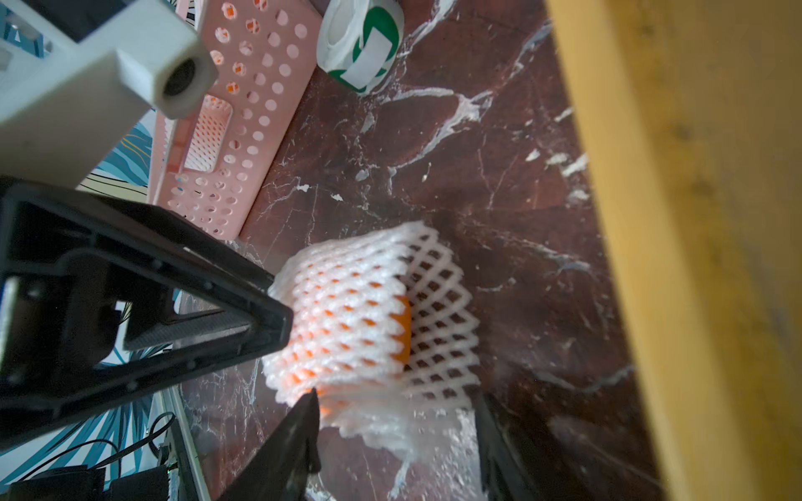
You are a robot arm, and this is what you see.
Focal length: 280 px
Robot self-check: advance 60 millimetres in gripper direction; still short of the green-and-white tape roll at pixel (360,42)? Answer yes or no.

yes

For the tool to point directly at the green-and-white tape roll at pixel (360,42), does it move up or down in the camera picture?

up

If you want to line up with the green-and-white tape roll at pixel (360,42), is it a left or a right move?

left

